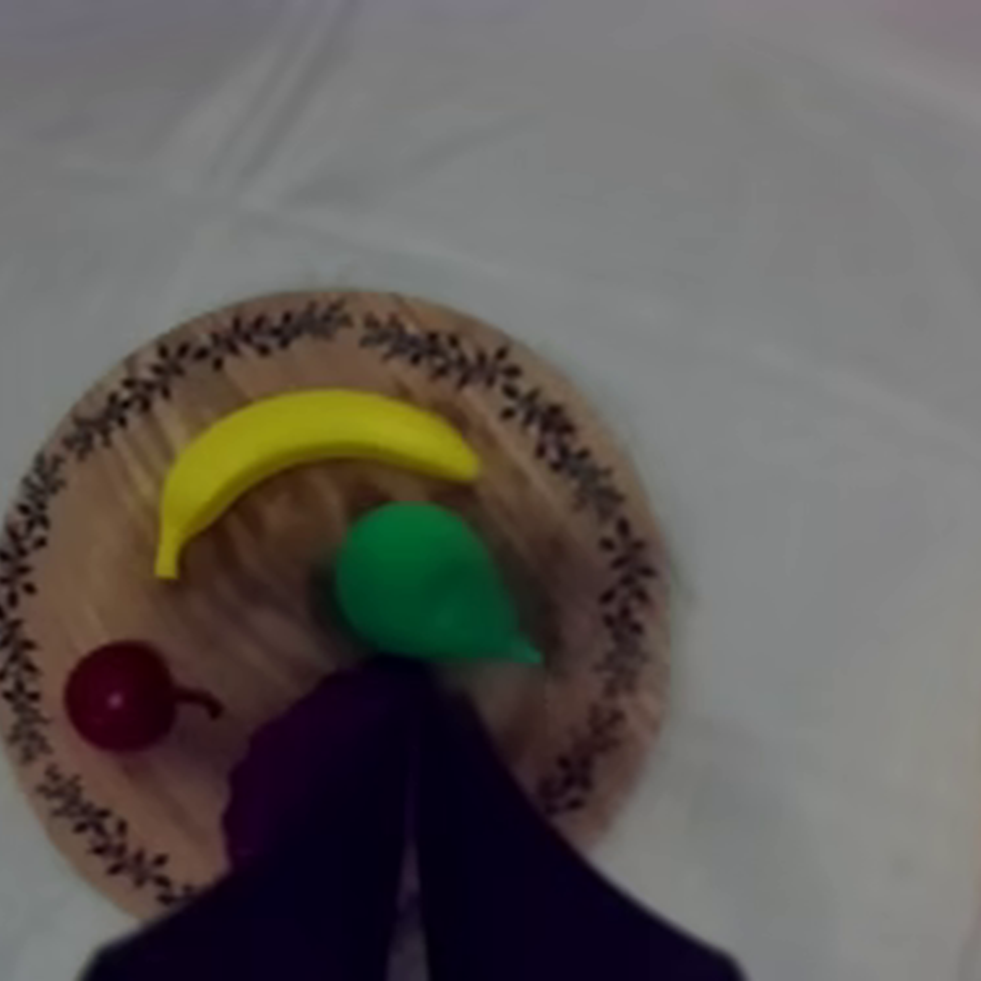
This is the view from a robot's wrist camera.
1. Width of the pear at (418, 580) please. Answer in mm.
65
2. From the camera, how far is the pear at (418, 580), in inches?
14.9
